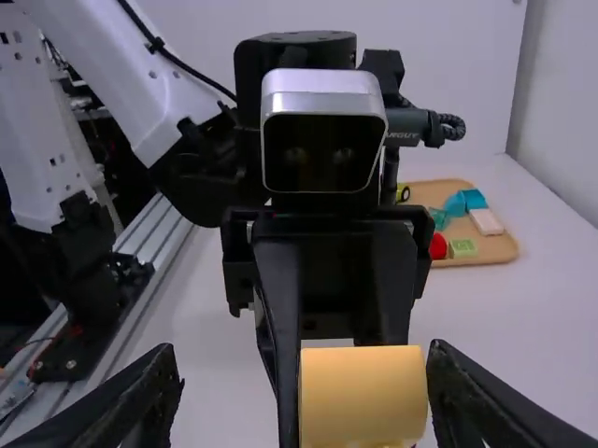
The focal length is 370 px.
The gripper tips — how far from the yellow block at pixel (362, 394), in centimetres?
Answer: 1.7 centimeters
